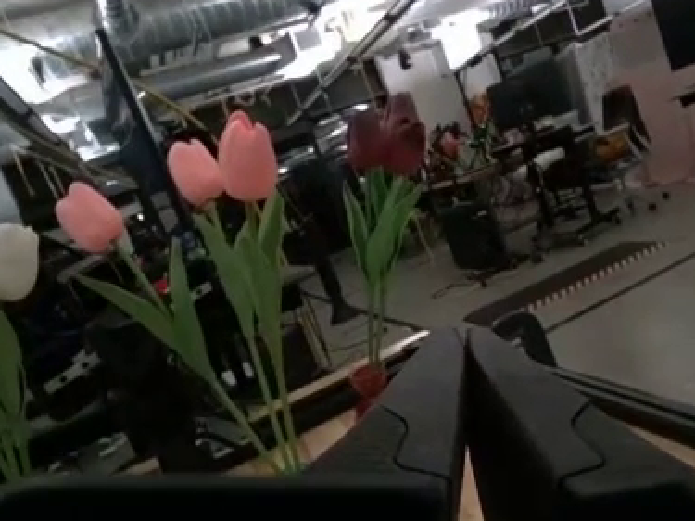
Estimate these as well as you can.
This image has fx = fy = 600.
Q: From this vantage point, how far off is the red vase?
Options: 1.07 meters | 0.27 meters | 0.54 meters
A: 0.54 meters
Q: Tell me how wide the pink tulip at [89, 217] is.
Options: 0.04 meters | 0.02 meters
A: 0.04 meters
